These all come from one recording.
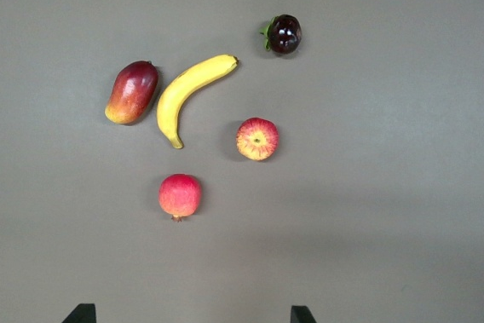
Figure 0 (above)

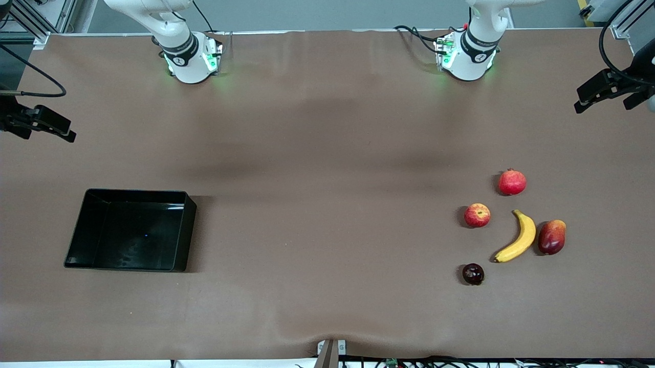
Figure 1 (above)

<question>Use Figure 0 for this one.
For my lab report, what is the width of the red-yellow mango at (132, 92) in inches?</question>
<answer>Best guess: 2.7 inches.</answer>
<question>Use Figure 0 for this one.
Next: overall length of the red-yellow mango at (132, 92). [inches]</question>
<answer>4.6 inches or so.</answer>
